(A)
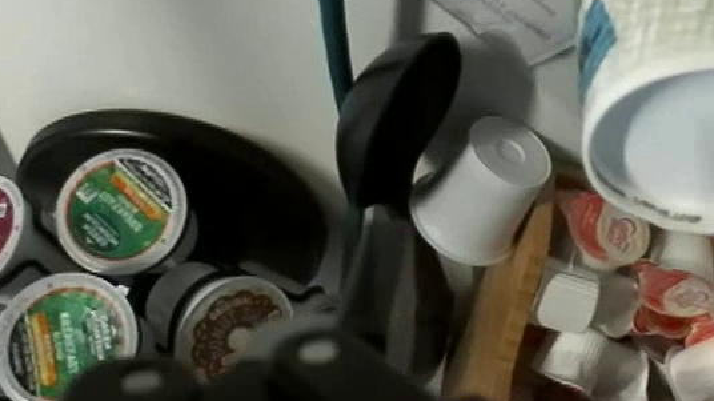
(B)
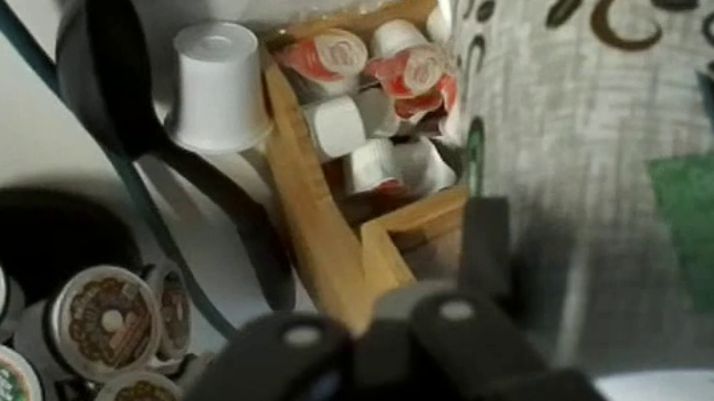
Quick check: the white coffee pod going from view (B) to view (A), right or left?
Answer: right
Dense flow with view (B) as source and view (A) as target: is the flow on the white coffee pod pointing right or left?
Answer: right
